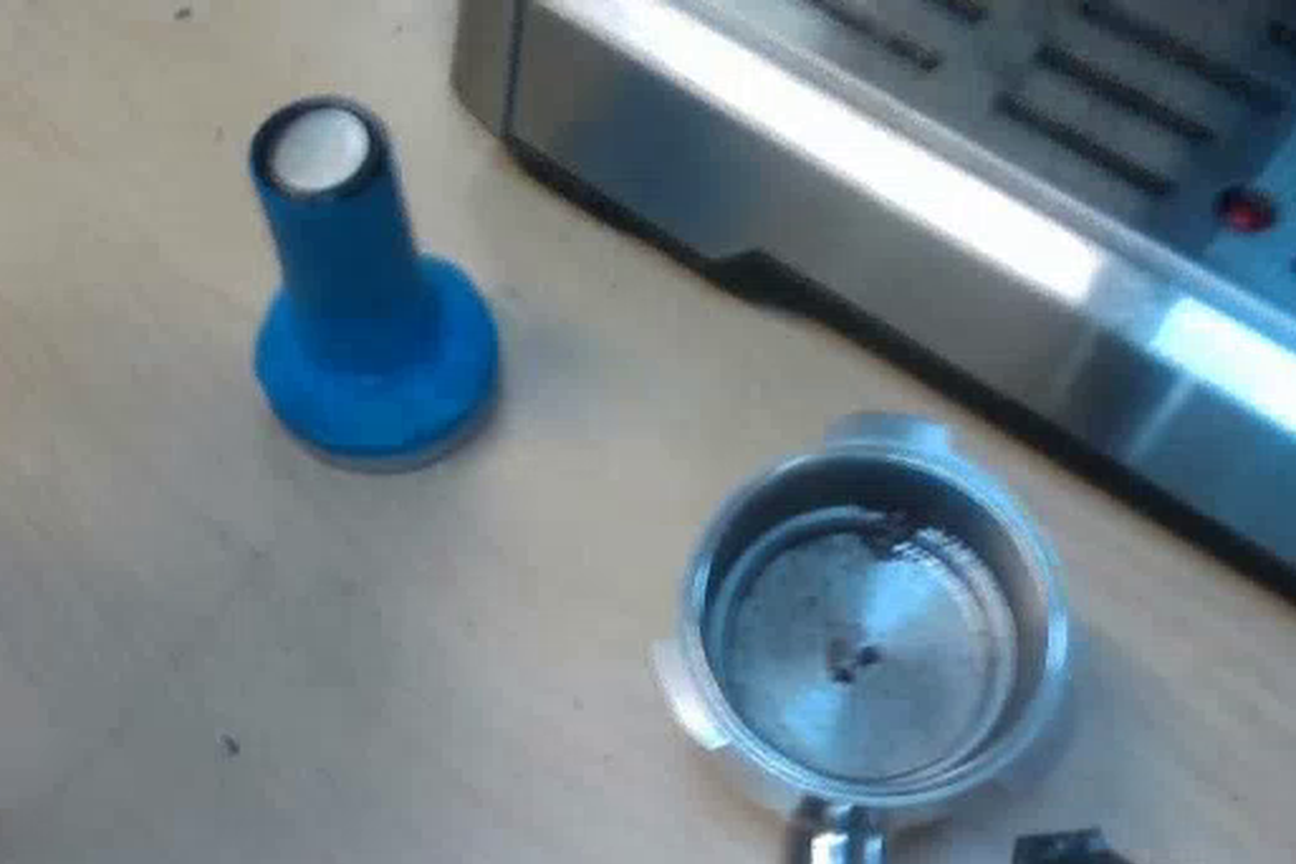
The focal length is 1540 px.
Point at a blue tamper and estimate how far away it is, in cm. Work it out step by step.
Location: (375, 352)
Endpoints: (253, 140), (436, 455)
Apparent size = √((436 - 253)² + (455 - 140)²) = 364 px
Physical size ≈ 7.3 cm
Depth = focal length × physical size / apparent size = 1540 × 7.3 / 364 = 30.9 cm
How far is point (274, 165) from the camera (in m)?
0.270
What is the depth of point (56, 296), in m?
0.345
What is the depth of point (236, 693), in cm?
30.4
